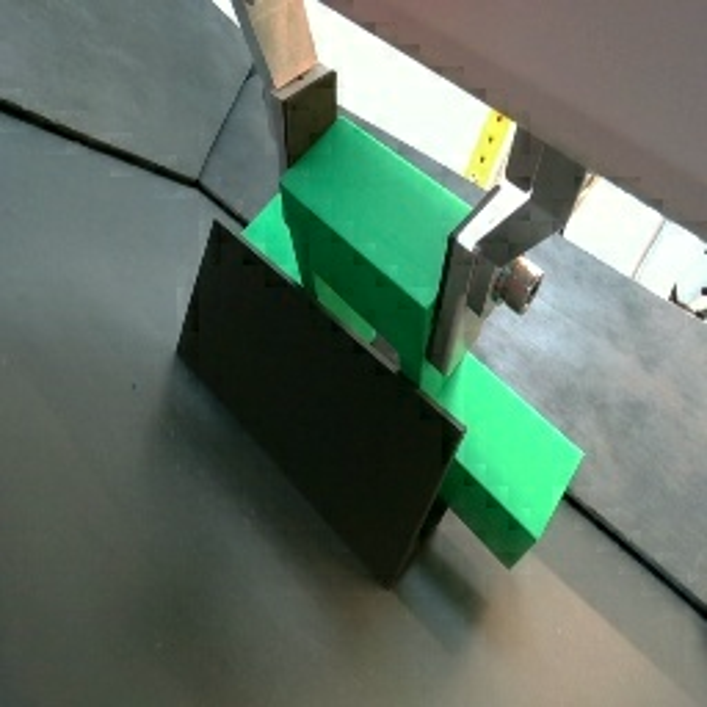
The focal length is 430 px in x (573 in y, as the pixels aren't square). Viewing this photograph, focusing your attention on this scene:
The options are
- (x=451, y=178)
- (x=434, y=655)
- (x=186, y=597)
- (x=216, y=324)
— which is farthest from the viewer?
(x=451, y=178)

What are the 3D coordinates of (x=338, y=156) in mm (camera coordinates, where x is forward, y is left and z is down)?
(142, 2, -50)

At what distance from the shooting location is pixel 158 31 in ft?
1.521

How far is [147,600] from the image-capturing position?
0.099 metres

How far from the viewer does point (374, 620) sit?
13.1 cm

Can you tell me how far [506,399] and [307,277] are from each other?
0.085m

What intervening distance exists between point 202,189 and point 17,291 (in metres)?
0.368

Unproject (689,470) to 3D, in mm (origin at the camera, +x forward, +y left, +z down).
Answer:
(327, -263, 66)

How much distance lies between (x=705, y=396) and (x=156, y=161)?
534mm

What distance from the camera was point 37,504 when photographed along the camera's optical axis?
10.3 centimetres

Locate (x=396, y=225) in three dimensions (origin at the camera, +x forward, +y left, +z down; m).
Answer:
(0.131, -0.015, -0.030)

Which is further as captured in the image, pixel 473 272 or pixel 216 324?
pixel 216 324

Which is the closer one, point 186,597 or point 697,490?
point 186,597

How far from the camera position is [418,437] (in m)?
0.139

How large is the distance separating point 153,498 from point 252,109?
0.518 m

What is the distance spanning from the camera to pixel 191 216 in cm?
39.1

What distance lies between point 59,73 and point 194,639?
413 mm

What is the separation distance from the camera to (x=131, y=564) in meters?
0.103

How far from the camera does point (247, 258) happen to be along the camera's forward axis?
0.171 m

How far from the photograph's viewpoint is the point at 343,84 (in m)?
0.913

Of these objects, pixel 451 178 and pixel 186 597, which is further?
pixel 451 178

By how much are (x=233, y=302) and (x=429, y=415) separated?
87 millimetres

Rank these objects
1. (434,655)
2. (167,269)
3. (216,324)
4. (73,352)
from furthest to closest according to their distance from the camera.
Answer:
(167,269)
(216,324)
(73,352)
(434,655)
